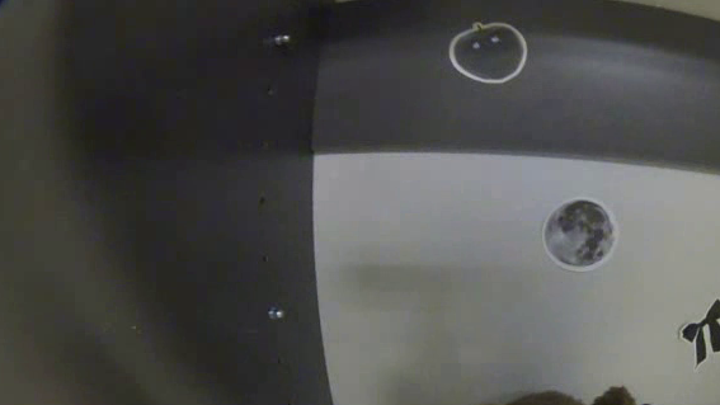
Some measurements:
From where the picture was taken, the point at (492, 287) is about 0.222 meters away.
The camera depth at the point at (511, 404) is 0.216 meters.
In camera coordinates, the point at (650, 81) has a depth of 0.181 meters.
Looking through the camera, the point at (445, 26) is about 0.225 meters away.
Of the point at (601, 169) and the point at (436, 273), the one sitting further away is the point at (436, 273).
The estimated depth of the point at (671, 76) from the camera is 0.176 meters.
The Euclidean distance from the point at (601, 169) to the point at (492, 287) measures 0.101 meters.
